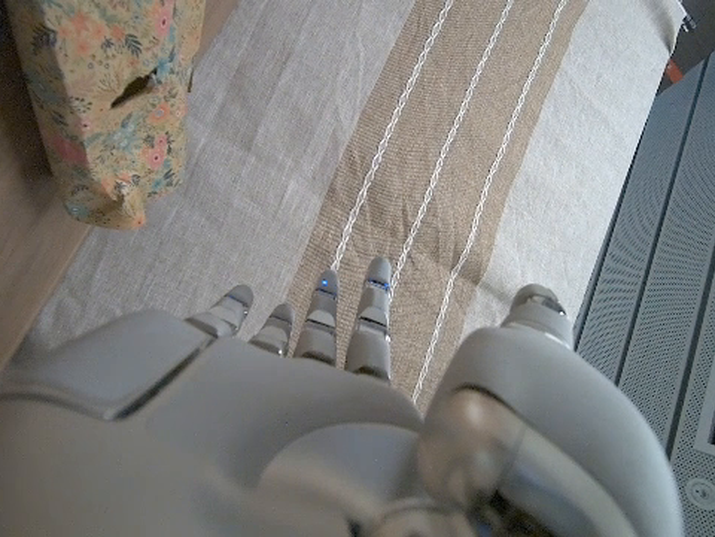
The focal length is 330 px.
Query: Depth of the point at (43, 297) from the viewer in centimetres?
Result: 39.7 cm
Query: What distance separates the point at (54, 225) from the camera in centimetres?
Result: 35.4 cm
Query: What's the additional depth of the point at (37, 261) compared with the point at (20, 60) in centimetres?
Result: 12.4 cm
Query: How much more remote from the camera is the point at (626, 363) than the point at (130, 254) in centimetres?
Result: 83.1 cm
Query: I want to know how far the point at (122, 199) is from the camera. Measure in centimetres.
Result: 30.4 cm
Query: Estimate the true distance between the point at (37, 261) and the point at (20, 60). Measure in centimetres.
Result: 20.4 cm
